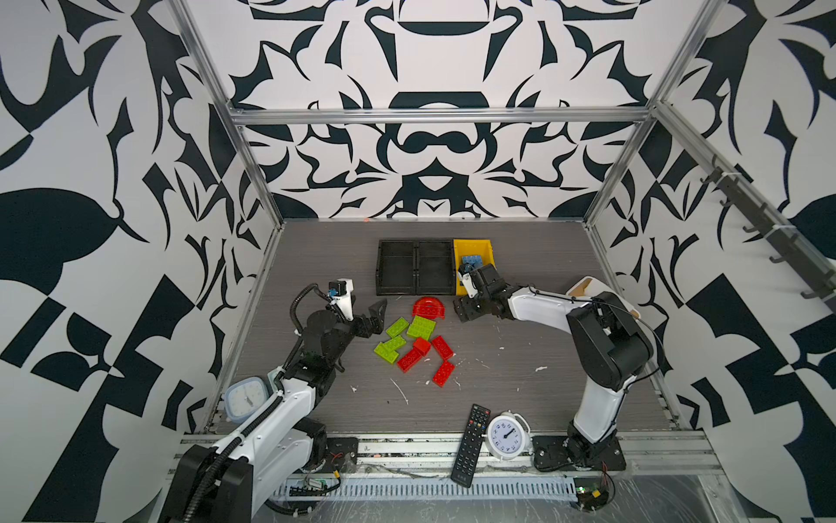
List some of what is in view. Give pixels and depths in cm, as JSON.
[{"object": "green small lego brick", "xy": [401, 324], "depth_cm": 96.9}, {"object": "black remote control", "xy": [479, 417], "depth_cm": 80.1}, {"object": "red lego pair", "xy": [421, 347], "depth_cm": 90.4}, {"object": "red arch lego", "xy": [428, 308], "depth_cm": 98.3}, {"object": "green square lego plate", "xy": [420, 327], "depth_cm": 94.8}, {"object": "green L-shaped lego", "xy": [389, 350], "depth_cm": 89.1}]
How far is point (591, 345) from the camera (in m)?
0.508
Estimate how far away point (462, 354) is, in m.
0.915
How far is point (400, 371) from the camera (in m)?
0.877
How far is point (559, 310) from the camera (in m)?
0.579
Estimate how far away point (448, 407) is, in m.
0.826
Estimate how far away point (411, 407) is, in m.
0.829
